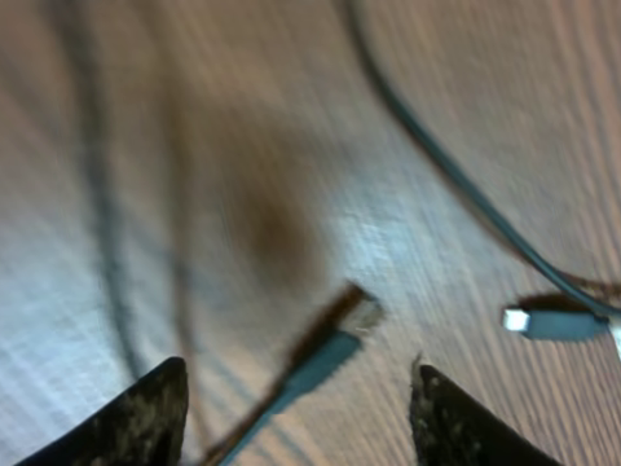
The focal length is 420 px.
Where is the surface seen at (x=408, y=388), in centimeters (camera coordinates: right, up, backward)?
(3.5, -5.6, -15.2)

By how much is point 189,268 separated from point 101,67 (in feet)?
0.200

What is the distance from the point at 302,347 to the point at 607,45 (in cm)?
13.6

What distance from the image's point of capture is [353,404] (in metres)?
0.150

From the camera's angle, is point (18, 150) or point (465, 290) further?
point (465, 290)

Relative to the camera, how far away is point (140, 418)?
0.223ft

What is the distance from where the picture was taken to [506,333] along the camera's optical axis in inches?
5.99

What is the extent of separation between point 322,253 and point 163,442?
0.234 ft

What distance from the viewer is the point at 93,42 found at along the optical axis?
0.110 metres

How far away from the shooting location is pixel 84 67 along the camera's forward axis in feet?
0.365

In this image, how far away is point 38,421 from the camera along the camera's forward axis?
135 mm

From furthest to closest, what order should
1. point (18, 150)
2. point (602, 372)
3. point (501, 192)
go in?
point (602, 372) → point (501, 192) → point (18, 150)

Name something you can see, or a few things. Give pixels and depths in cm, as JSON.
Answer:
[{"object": "silver-tipped plug", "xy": [563, 322], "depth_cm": 14.8}, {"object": "blurred plug", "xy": [324, 356], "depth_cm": 13.7}]

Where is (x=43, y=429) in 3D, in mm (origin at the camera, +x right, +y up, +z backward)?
(-88, -64, -136)

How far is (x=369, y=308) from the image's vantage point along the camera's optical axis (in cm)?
14.1

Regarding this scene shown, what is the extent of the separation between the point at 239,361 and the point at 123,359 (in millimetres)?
37

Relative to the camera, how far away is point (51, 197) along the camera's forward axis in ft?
0.388
